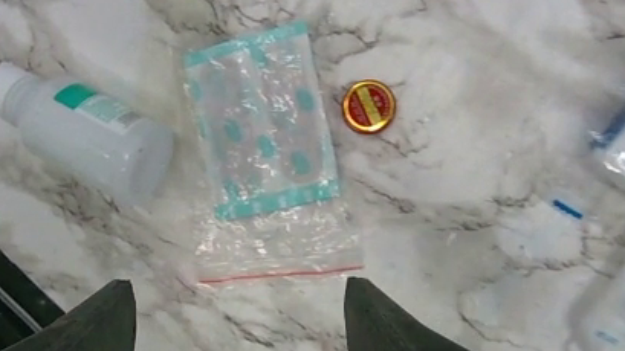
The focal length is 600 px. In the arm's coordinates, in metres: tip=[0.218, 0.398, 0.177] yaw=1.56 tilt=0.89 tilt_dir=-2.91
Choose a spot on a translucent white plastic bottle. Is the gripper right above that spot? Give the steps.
Translucent white plastic bottle: pixel (77, 127)
Where the gripper would land: (341, 246)
Gap right in the picture ≈ -0.121 m
Gap up in the picture ≈ 0.061 m
Picture right, in the arm's axes = (cos(yaw), sin(yaw)) = (cos(1.56), sin(1.56)) = (0.011, 1.000)
Picture up, in the arm's axes = (-sin(yaw), cos(yaw)) = (-1.000, 0.011)
Move = gap right × picture right + gap up × picture up = -0.121 × (0.011, 1.000) + 0.061 × (-1.000, 0.011) = (-0.062, -0.120) m
New position = tip + move = (0.218, 0.398) + (-0.062, -0.120) = (0.156, 0.278) m
Distance to move = √((-0.062)² + (-0.120)²) = 0.135 m
Lined up (within 0.02 m)? 0.135 ≥ 0.02, so no
